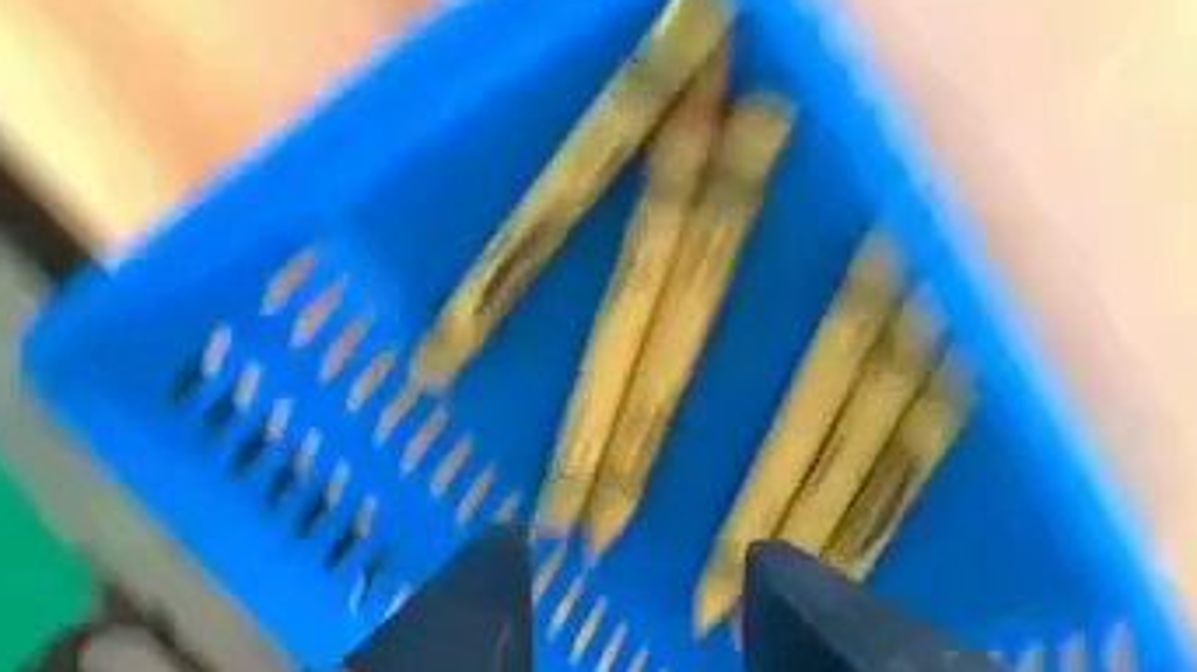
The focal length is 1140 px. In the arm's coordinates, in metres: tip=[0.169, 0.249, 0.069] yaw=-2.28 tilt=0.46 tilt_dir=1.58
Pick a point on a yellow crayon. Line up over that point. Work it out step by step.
Yellow crayon: pixel (754, 138)
Spot straight below the gripper: (814, 221)
Error right in the picture ≈ -0.010 m
Error up in the picture ≈ 0.013 m
Picture right, in the arm's axes = (cos(yaw), sin(yaw)) = (cos(-2.28), sin(-2.28)) = (-0.651, -0.759)
Picture up, in the arm's axes = (-sin(yaw), cos(yaw)) = (0.759, -0.651)
Move = error right × picture right + error up × picture up = -0.010 × (-0.651, -0.759) + 0.013 × (0.759, -0.651) = (0.016, -0.001) m
Target = tip + move = (0.169, 0.249) + (0.016, -0.001) = (0.185, 0.248) m
Length of the move = √(0.016² + (-0.001)²) = 0.016 m
Already lined up (within 0.02 m)? 0.016 < 0.02, so yes
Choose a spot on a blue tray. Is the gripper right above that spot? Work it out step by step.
Blue tray: pixel (215, 351)
Spot straight below the gripper: (814, 221)
Error right in the picture ≈ -0.084 m
Error up in the picture ≈ -0.022 m
Picture right, in the arm's axes = (cos(yaw), sin(yaw)) = (cos(-2.28), sin(-2.28)) = (-0.651, -0.759)
Picture up, in the arm's axes = (-sin(yaw), cos(yaw)) = (0.759, -0.651)
Move = error right × picture right + error up × picture up = -0.084 × (-0.651, -0.759) + (-0.022) × (0.759, -0.651) = (0.038, 0.078) m
Target = tip + move = (0.169, 0.249) + (0.038, 0.078) = (0.207, 0.327) m
Length of the move = √(0.038² + 0.078²) = 0.087 m
Lined up (within 0.02 m)? 0.087 ≥ 0.02, so no
